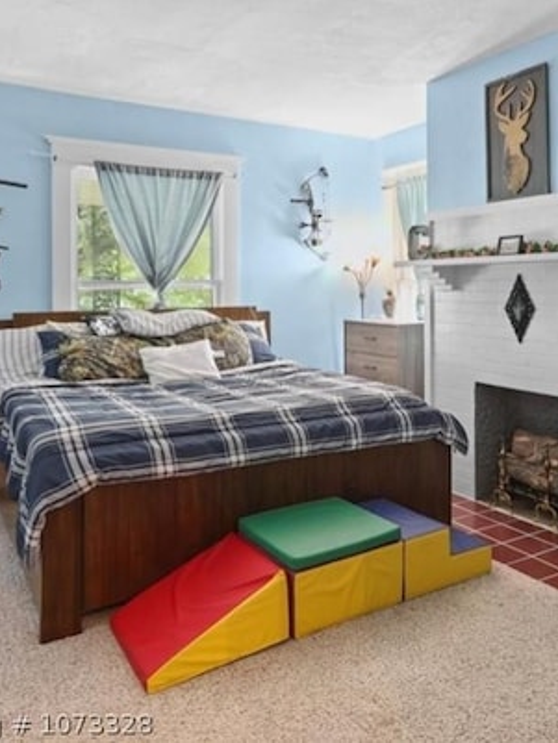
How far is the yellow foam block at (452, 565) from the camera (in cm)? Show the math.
Opposite edges: (403, 578), (491, 549)
Real span ≈ 37.5 cm
Apparent span = √((491 − 403)² + (578 − 549)²) = 93 px
Focal length ≈ 680 px
Distance from the camera = focal length × real span ÷ apparent span = 680 × 37.5 ÷ 93 = 274.2 cm
